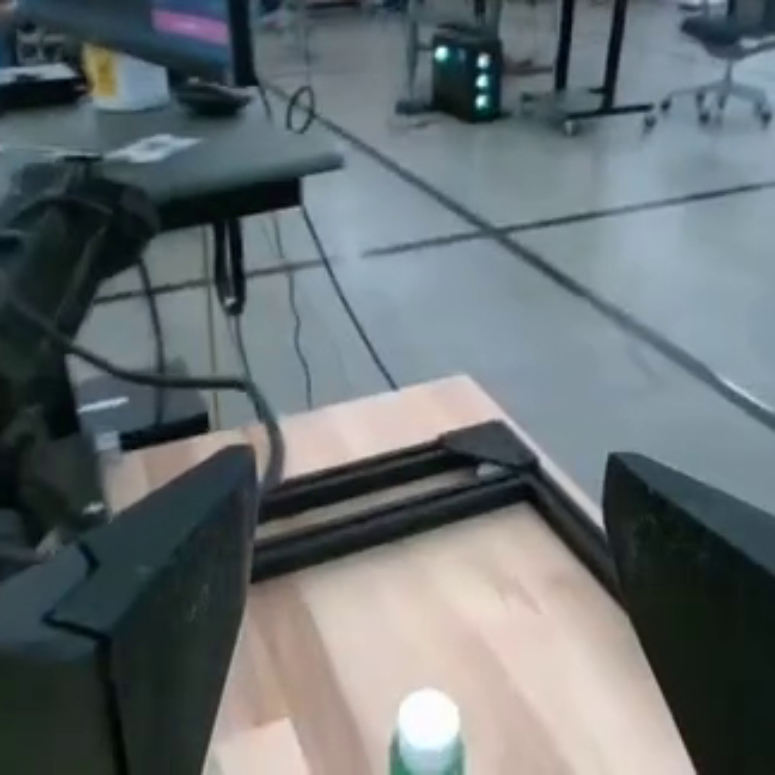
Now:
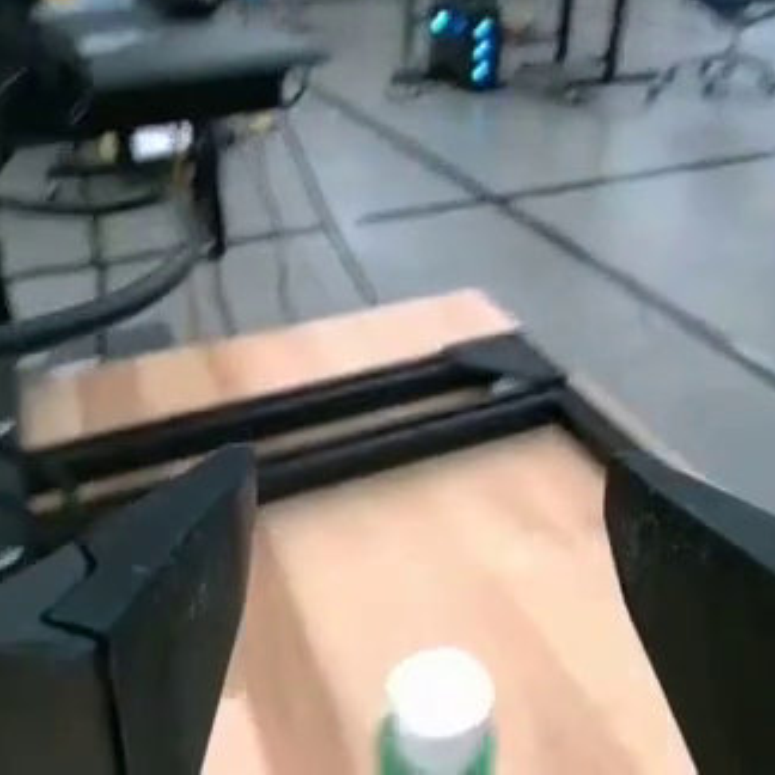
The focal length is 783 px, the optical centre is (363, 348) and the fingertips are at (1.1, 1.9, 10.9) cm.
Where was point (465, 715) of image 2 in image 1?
[445, 733]
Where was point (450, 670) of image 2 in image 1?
[431, 701]
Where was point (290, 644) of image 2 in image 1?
[327, 688]
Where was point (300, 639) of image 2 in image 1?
[333, 684]
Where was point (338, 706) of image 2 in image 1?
[362, 734]
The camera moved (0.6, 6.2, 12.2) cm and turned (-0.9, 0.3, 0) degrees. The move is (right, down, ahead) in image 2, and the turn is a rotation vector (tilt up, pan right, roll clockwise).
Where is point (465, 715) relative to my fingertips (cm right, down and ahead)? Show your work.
Same point in image 1: (445, 733)
Lens distortion: small, but the shift is too small to rely on once the turn is undone
Estimated depth: about 20.9 cm
Right of the camera = (x - centre x) * depth / focal length = (465 - 363) * 20.9 / 783 = 2.7 cm
Down from the camera = (y - centre y) * depth / focal length = (715 - 348) * 20.9 / 783 = 9.8 cm
Offset = (right, down, depth) - fingertips = (2.7, 9.8, 20.9) - (1.1, 1.9, 10.9) = (1.6, 7.9, 10.0) cm
Between the fingers? no
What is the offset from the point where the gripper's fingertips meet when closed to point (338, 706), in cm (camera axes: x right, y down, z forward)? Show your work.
Same point in image 1: (362, 734)
Lens distortion: small, but the shift is too small to rely on once the turn is undone
Estimated depth: about 32.0 cm
Right of the camera: about -1.0 cm
Down from the camera: about 14.8 cm
Offset = (right, down, depth) - fingertips = (-1.0, 14.8, 32.0) - (1.1, 1.9, 10.9) = (-2.1, 12.9, 21.1) cm
Between the fingers? no
